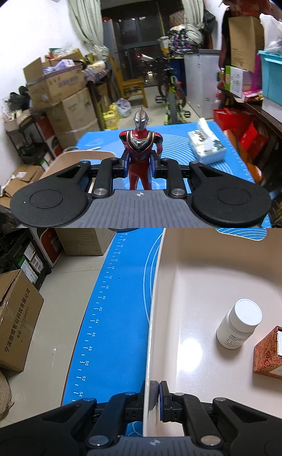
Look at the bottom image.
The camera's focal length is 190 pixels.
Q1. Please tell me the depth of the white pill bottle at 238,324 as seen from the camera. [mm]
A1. 175

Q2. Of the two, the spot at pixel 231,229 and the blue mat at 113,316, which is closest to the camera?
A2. blue mat at 113,316

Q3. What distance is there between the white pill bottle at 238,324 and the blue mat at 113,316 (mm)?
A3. 158

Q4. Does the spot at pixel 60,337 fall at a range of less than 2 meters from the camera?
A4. yes

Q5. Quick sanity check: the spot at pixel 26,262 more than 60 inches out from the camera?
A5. no

